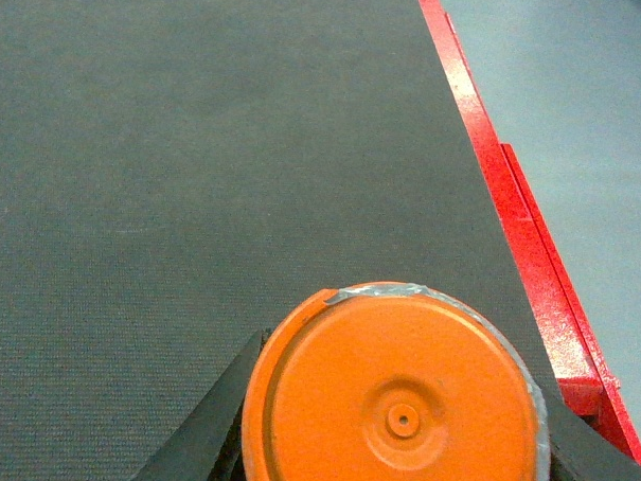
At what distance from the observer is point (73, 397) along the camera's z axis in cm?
21.7

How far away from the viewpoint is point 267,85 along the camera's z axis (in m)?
0.416

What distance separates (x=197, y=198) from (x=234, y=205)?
28mm

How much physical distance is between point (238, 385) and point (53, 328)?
0.221 m

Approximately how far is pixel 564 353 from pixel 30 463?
291 mm

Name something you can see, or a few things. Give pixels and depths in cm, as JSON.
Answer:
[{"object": "orange cap", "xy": [397, 404], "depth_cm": 6.2}, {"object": "dark grey carpet", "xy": [192, 146], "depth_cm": 34.9}]

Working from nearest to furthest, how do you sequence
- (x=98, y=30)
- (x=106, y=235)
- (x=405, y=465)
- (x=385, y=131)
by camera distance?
1. (x=405, y=465)
2. (x=106, y=235)
3. (x=385, y=131)
4. (x=98, y=30)

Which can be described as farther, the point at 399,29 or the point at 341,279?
the point at 399,29

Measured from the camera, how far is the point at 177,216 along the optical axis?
0.979 feet

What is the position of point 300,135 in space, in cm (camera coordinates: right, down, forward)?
(-1.8, -9.1, 36.9)

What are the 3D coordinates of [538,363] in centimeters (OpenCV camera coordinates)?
(12.8, 7.3, 24.4)

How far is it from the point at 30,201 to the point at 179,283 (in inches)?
5.22

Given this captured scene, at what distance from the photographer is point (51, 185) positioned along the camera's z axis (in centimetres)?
31.0

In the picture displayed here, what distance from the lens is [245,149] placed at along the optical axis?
13.82 inches

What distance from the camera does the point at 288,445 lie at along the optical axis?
0.061 metres

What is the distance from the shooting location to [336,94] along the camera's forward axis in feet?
1.361

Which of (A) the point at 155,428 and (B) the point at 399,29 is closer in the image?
(A) the point at 155,428

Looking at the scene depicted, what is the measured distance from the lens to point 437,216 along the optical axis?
31.7cm
